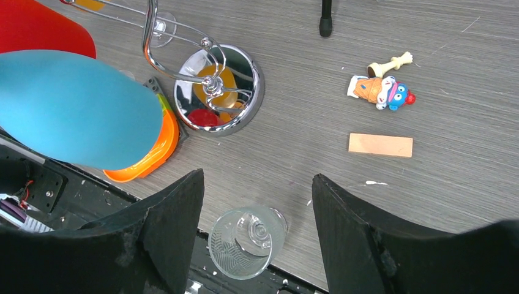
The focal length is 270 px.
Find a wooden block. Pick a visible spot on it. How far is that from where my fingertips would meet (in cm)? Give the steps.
Where the fingertips would meet: at (255, 177), depth: about 14.9 cm
Wooden block: at (373, 144), depth: about 33.6 cm
Ahead = object depth - fingertip depth = 33.6 - 14.9 = 18.7 cm
Right of the fingertips: about 14.6 cm
Down from the fingertips: about -2.1 cm
Total distance = sqrt(ahead^2 + right^2 + down^2) = sqrt(18.7^2 + 14.6^2 + (-2.1)^2) = 23.8 cm
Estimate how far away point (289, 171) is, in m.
0.372
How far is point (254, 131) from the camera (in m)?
0.394
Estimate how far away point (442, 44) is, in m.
0.345
